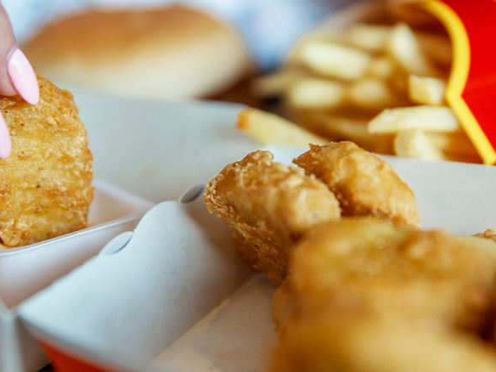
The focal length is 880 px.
Q1. What is the longest measurement of the hamburger bun at pixel x=141, y=52? A rough figure will do. Spell it out.
A1. One hundred eleven millimetres.

Q2. Which lies at the greater depth: the hamburger bun at pixel x=141, y=52 or the chicken nugget at pixel x=25, y=174?
A2. The hamburger bun.

